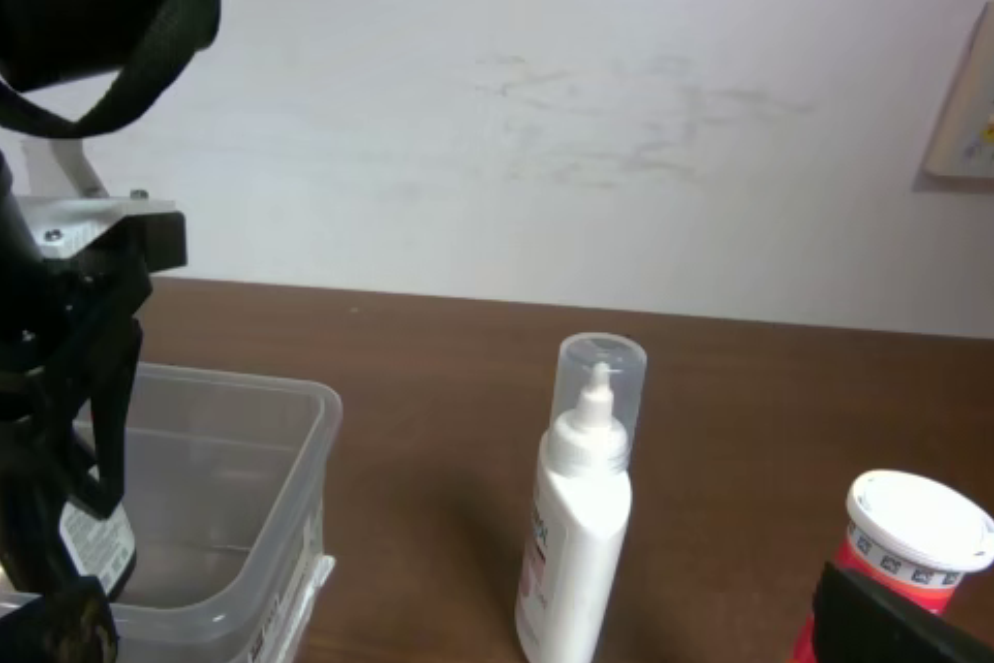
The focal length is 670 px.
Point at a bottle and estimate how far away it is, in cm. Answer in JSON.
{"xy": [581, 490], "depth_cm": 23.6}
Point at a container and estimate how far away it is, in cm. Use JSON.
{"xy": [228, 432], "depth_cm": 30.0}
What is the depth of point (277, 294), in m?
0.624
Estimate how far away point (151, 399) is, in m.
0.297
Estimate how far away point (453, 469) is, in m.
0.403
